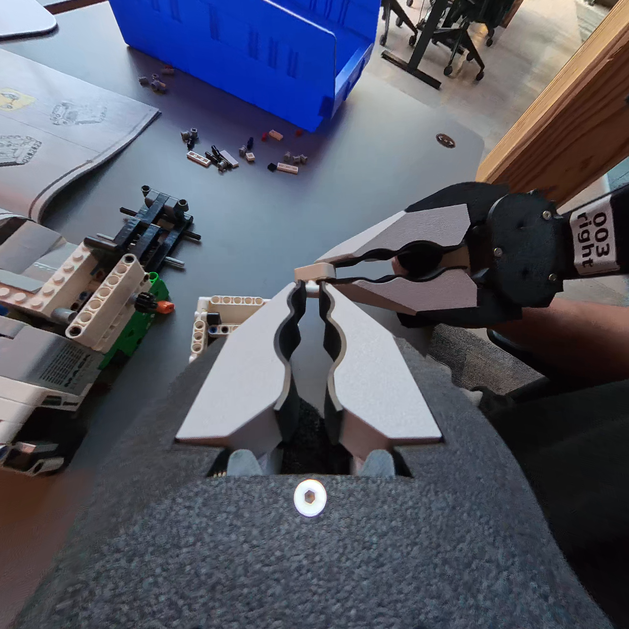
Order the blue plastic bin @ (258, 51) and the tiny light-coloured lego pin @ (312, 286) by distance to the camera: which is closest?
tiny light-coloured lego pin
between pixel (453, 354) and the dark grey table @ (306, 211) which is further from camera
pixel (453, 354)
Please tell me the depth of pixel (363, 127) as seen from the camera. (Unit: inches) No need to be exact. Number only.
15
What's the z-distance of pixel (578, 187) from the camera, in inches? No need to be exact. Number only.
22
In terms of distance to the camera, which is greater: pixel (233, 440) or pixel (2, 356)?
pixel (2, 356)
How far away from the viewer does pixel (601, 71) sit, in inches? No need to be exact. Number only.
17
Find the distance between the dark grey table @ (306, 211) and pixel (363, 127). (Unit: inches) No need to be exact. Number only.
8
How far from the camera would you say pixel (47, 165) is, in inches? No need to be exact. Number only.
9
